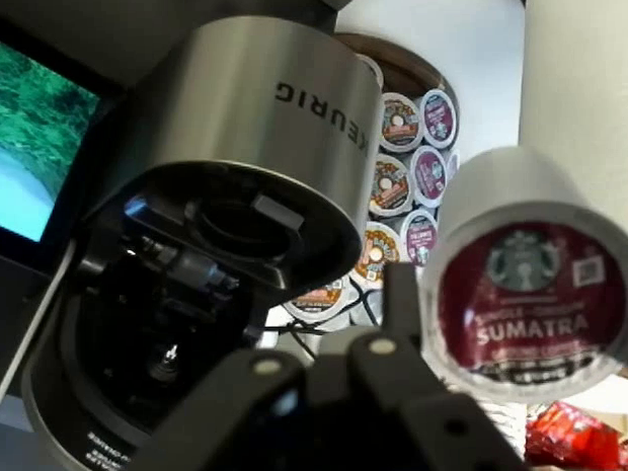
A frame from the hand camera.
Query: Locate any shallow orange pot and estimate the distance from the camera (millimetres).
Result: I don't see any shallow orange pot in this image.
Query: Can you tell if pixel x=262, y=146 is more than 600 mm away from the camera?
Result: nope
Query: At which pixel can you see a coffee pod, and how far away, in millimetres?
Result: x=531, y=295, 153 mm
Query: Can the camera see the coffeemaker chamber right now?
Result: yep
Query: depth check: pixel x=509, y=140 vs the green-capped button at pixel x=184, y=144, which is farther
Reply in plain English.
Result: This photo doesn't show any green-capped button.
